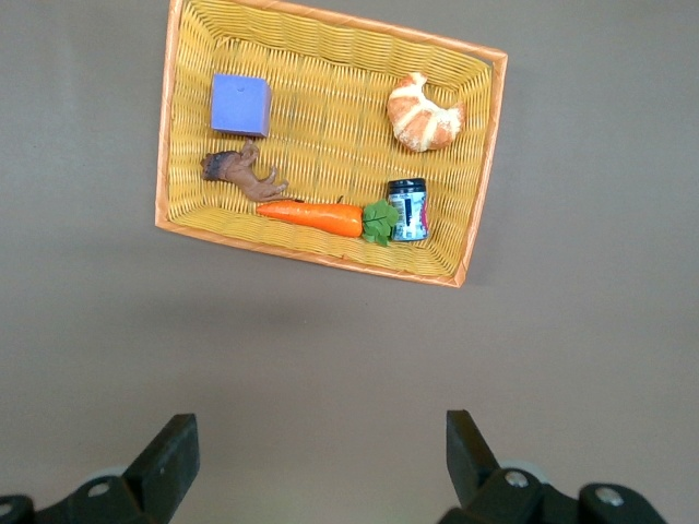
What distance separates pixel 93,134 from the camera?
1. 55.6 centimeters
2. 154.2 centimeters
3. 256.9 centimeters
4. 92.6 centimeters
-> 1
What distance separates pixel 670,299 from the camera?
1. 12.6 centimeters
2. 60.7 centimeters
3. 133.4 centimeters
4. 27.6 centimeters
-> 2
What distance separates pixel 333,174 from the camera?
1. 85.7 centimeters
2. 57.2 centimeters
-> 2
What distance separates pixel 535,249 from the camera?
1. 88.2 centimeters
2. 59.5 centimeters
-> 2
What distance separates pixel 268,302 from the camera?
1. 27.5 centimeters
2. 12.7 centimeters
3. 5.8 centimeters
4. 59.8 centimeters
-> 4
